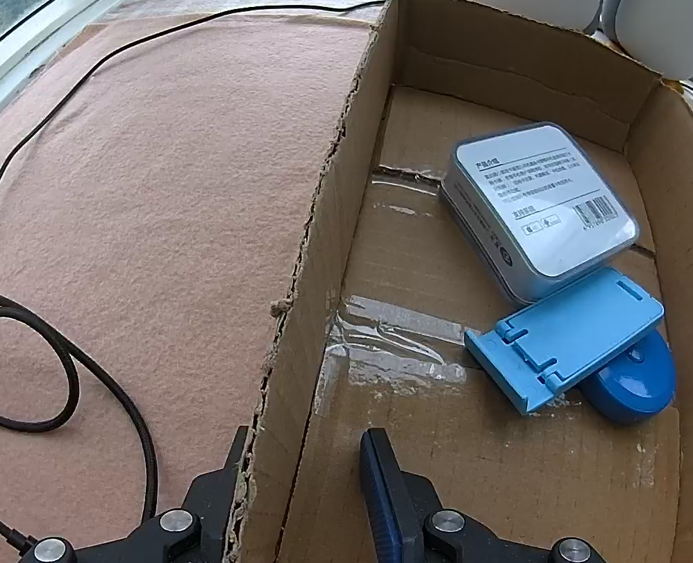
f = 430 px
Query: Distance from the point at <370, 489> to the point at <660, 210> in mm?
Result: 206 mm.
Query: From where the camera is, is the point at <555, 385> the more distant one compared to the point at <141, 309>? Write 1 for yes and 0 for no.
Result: 0
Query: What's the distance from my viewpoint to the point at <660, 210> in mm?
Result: 184 mm.
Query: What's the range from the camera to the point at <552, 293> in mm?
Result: 148 mm.
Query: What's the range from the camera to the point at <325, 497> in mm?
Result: 118 mm.
